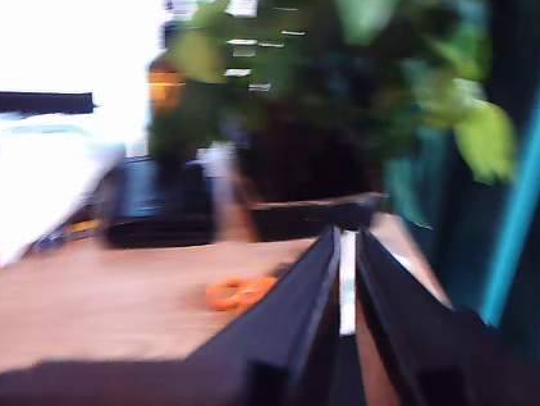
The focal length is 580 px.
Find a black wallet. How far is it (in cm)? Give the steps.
Position in the image: (156, 205)
Endpoints: (103, 203), (211, 200)
Size in the image = √((211 - 103)² + (203 - 200)²) = 108 px
Physical size ≈ 9.0 cm
Distance = focal length × physical size / size in the image = 580 × 9.0 / 108 = 48.3 cm
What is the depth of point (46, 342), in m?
0.394
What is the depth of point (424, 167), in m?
0.626
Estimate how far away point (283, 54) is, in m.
0.430
